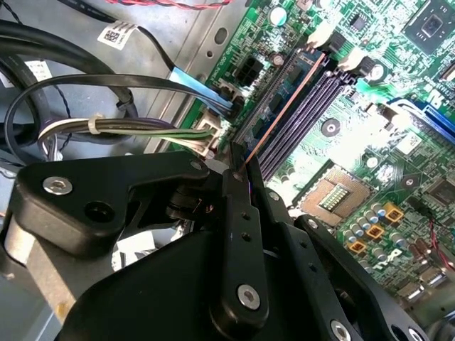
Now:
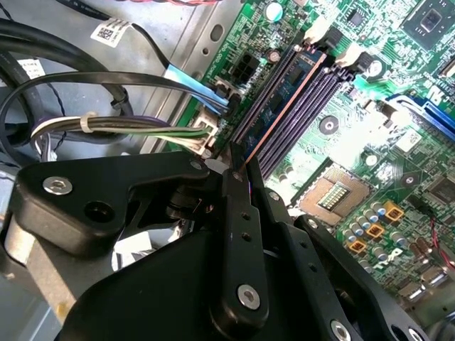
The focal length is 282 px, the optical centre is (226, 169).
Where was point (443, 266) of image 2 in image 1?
[441, 266]
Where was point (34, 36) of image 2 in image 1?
[43, 39]
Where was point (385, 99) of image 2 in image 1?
[386, 102]
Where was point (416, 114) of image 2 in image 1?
[416, 118]
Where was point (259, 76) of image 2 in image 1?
[262, 79]
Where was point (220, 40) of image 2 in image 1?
[224, 43]
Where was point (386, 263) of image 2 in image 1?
[385, 263]
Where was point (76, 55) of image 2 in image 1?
[83, 57]
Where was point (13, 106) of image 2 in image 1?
[20, 106]
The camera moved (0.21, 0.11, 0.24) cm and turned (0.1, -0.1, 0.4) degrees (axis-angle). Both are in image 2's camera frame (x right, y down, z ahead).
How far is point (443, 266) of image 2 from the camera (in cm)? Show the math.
Same point in image 1: (441, 266)
Lens distortion: small
Without the rotation = (441, 266) rotated by (-0.1, 0.1, -0.4) degrees = (443, 265)
Disparity in y = 265 - 266 = -1 px, too small to triangulate
Depth ≈ 22.6 cm
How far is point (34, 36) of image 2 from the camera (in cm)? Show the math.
Same point in image 1: (43, 39)
Lens distortion: small
Without the rotation = (43, 39) rotated by (-0.1, 0.1, -0.4) degrees = (43, 41)
Disparity in x = 43 - 34 = 9 px, too small to triangulate
Depth ≈ 11.6 cm
